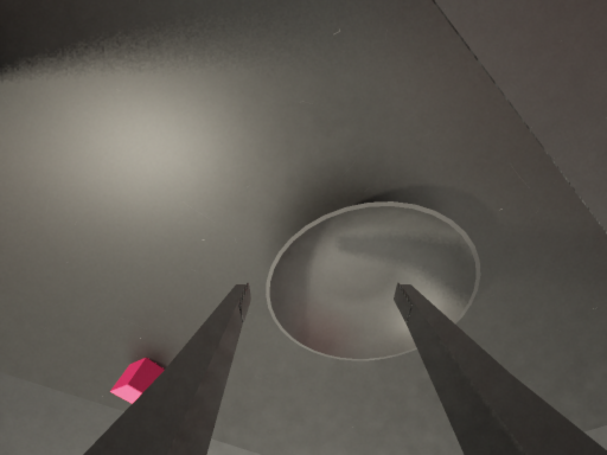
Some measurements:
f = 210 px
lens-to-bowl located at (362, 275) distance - 20.4 centimetres
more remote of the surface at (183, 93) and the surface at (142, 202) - the surface at (142, 202)
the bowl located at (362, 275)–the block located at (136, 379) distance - 30.7 centimetres
